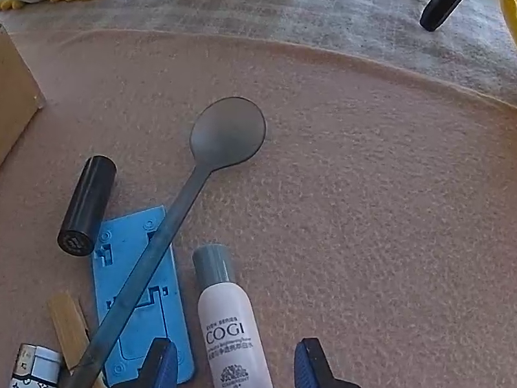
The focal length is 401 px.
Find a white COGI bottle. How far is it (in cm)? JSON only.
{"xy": [235, 347], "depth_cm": 13.3}
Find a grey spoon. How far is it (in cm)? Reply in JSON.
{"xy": [181, 207], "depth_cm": 16.9}
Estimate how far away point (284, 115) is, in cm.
20.1
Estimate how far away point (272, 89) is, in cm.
21.1
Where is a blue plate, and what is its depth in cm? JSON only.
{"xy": [141, 294], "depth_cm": 15.5}
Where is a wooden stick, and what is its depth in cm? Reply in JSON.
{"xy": [69, 324], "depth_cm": 15.1}
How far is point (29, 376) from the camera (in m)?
0.144
